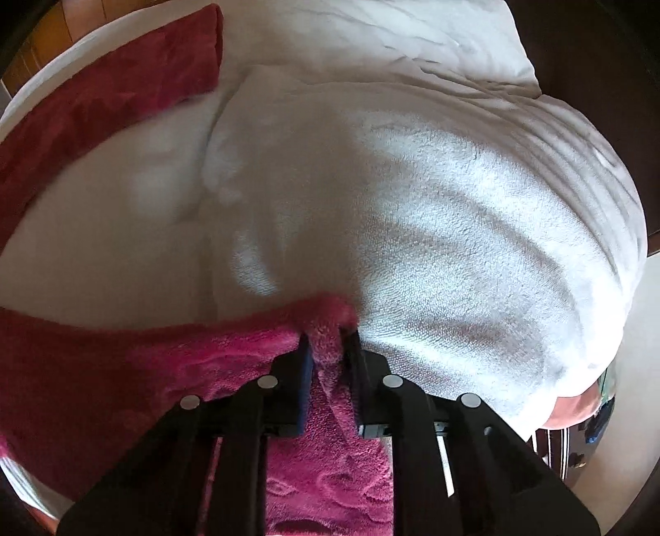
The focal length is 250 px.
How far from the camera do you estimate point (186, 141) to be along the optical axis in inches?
6.69

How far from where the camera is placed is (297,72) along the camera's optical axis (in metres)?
0.20

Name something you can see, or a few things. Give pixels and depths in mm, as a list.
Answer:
- white fleece blanket (475, 247): 127 mm

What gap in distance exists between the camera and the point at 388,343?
11.9 centimetres

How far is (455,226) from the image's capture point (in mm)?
127

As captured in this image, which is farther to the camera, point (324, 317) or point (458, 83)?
point (458, 83)

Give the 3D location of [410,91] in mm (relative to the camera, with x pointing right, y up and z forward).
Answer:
(78, 170, 197)

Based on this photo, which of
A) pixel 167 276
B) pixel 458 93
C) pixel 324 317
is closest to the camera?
pixel 324 317

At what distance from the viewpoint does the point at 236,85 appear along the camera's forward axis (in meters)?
0.18

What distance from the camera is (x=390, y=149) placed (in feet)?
0.43

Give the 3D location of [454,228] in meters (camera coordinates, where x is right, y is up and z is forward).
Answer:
(0.068, 0.022, 0.127)

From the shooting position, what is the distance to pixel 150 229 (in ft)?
0.51

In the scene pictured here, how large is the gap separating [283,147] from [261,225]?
5.1cm

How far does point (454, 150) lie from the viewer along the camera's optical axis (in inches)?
5.09

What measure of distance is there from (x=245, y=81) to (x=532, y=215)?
0.845ft

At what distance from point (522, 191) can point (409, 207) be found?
0.294ft

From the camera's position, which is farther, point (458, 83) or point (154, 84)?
point (458, 83)

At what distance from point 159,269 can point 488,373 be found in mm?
220
